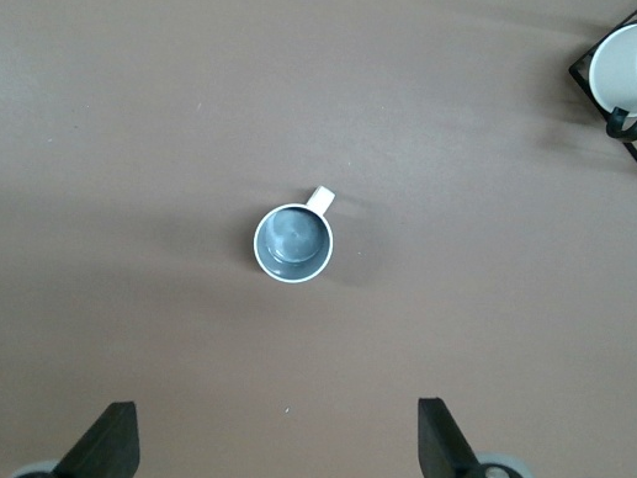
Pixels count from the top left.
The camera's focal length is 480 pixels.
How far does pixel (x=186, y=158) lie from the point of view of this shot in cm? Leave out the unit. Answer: 56.8
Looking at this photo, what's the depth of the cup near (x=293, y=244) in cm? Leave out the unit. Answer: 57.3
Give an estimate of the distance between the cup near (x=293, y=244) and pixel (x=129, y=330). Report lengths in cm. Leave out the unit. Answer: 23.3
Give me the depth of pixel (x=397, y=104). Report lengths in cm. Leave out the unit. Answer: 56.5
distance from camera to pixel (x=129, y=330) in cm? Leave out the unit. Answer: 59.2
